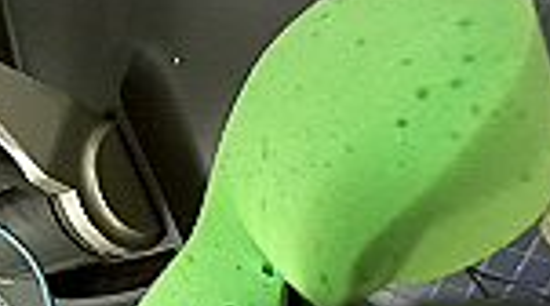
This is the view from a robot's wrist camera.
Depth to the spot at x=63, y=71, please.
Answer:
Roughly 0.352 meters.
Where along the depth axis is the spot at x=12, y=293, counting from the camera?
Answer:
The spot at x=12, y=293 sits about 0.381 meters away.
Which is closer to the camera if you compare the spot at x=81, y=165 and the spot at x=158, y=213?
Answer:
I'd say the spot at x=81, y=165.
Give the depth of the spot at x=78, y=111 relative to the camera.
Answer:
0.237 meters from the camera.
